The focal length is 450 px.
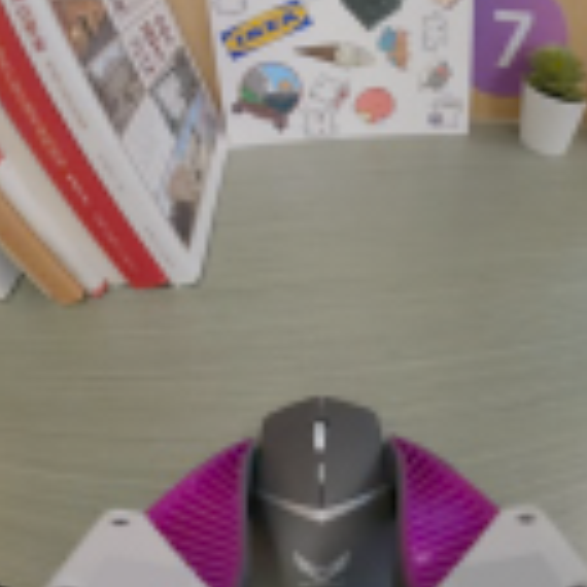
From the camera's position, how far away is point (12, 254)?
0.807 feet

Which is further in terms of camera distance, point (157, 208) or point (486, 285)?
point (486, 285)

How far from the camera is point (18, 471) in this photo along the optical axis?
0.682 ft

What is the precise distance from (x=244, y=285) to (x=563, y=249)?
21.8cm

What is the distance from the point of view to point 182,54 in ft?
1.014

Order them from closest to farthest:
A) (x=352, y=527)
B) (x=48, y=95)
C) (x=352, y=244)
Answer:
(x=352, y=527) < (x=48, y=95) < (x=352, y=244)

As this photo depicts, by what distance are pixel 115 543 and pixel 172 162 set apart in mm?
230

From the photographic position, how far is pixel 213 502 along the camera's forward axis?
11.2cm

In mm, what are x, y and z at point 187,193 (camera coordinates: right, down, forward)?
(-69, -64, 282)

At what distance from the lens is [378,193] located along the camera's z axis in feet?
1.061

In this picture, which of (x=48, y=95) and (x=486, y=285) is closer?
(x=48, y=95)

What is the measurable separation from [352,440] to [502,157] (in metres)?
0.305

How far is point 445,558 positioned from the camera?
8.3 centimetres

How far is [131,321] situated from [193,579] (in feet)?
0.696

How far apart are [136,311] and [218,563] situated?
21.1 centimetres

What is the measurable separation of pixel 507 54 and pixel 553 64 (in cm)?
5.0

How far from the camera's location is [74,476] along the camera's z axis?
207 mm

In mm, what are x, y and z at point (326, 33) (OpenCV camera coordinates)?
(24, -203, 311)

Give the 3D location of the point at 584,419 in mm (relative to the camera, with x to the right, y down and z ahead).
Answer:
(152, 69, 195)

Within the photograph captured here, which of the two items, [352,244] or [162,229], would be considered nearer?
[162,229]

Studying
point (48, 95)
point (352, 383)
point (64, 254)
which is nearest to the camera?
point (48, 95)

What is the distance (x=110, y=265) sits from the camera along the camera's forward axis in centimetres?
26.8

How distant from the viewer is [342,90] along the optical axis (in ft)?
1.126
